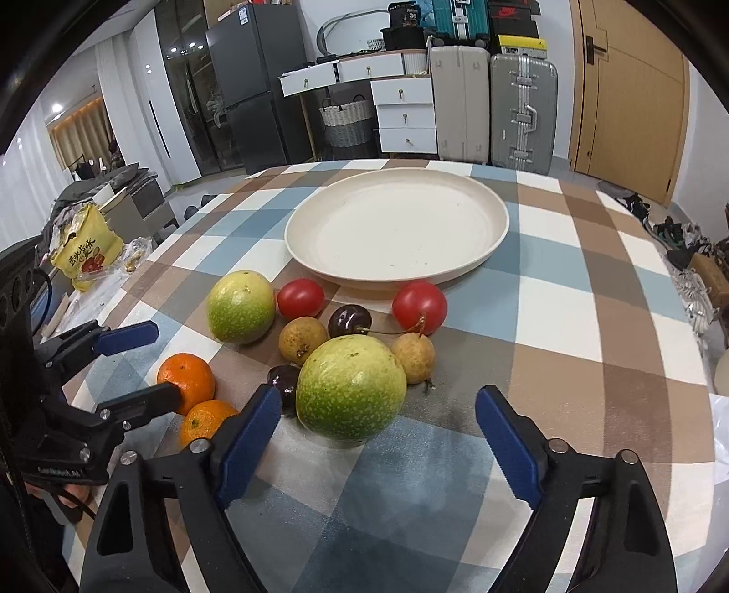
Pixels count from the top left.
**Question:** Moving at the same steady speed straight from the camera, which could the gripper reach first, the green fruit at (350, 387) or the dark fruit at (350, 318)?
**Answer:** the green fruit

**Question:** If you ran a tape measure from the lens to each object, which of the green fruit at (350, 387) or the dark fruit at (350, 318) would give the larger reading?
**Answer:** the dark fruit

